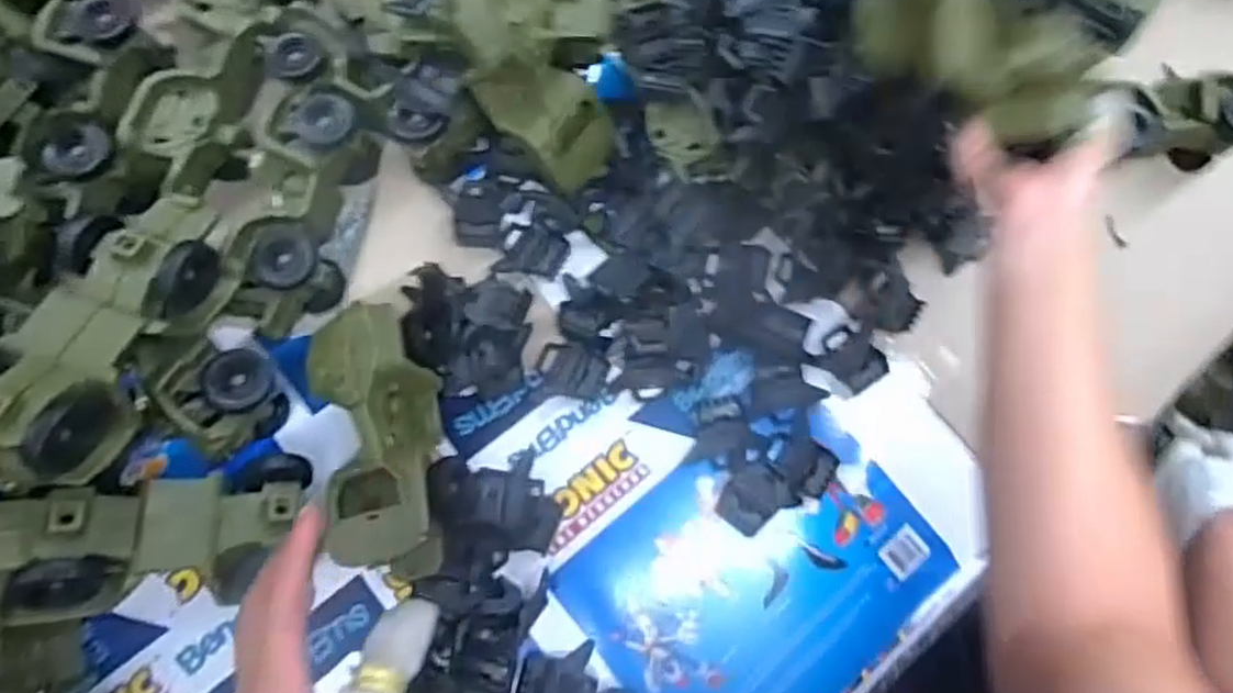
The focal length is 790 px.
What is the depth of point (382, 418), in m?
0.524
